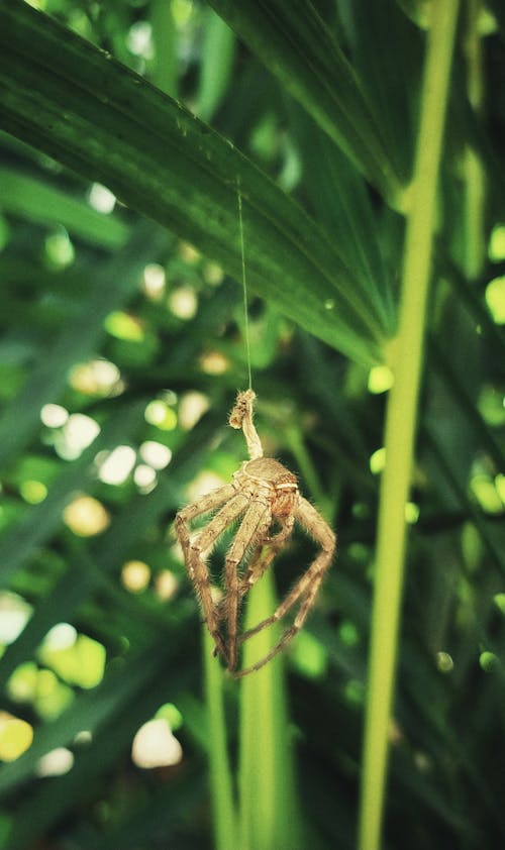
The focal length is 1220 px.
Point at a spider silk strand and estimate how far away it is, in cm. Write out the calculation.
Pixel: (244, 279)
Edge pixels: (238, 178), (250, 388)
Size in the image = √((250 - 238)² + (388 - 178)²) = 210 px
Actual size ≈ 4.4 cm
Depth = focal length × actual size / size in the image = 1220 × 4.4 / 210 = 25.6 cm
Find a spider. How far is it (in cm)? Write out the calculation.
Pixel: (251, 543)
Edge pixels: (245, 674), (251, 390)
Size in the image = √((251 - 245)² + (674 - 390)²) = 284 px
Actual size ≈ 6.6 cm
Depth = focal length × actual size / size in the image = 1220 × 6.6 / 284 = 28.4 cm
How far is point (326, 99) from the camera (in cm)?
25.9
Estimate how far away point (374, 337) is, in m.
0.281
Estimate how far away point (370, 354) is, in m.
0.281
